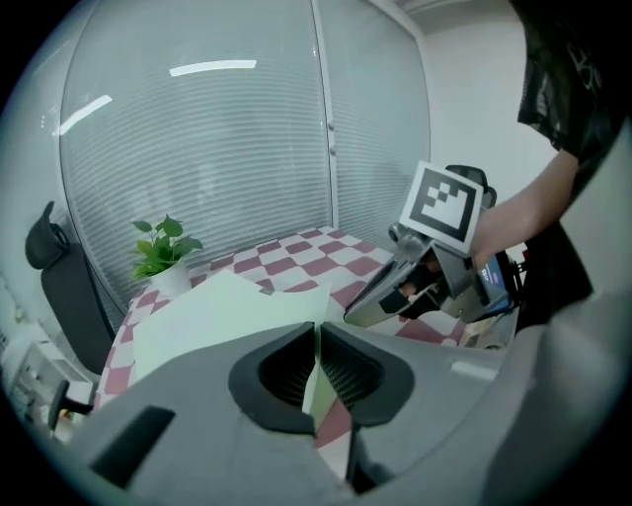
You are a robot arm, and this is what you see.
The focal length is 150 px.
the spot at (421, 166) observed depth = 10.8cm.
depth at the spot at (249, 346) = 6.8cm.
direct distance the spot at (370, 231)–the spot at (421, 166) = 82.6cm.
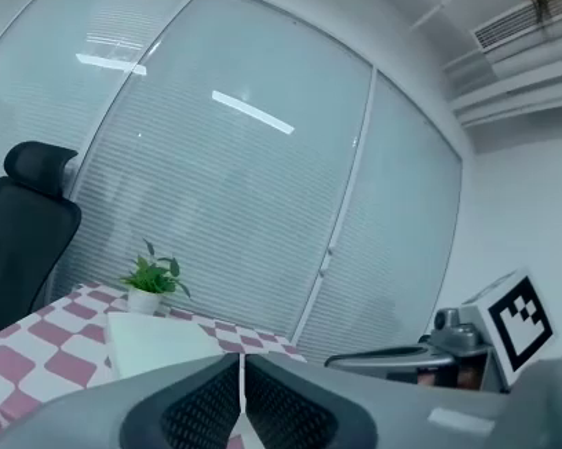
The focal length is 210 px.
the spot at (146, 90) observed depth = 68.0cm.
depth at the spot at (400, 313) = 116.6cm.
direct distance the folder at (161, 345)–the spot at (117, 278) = 48.0cm.
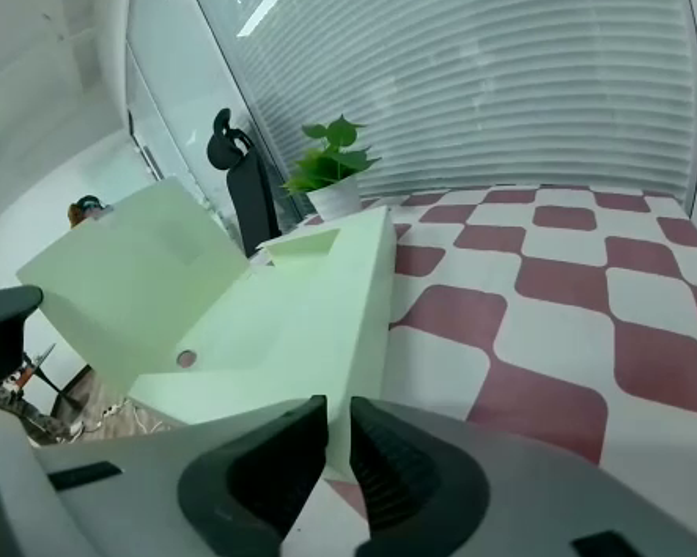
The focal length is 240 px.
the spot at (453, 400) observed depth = 14.4cm.
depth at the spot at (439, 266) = 27.1cm.
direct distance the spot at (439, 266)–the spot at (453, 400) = 16.3cm.
